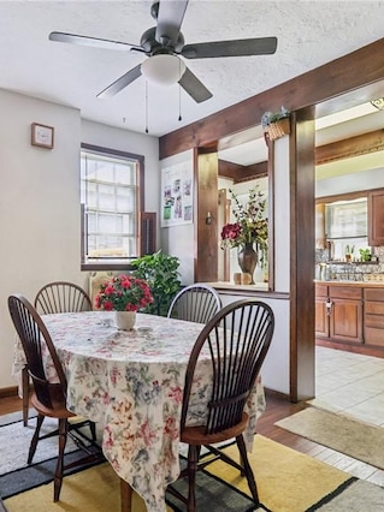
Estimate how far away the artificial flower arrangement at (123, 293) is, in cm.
226.8
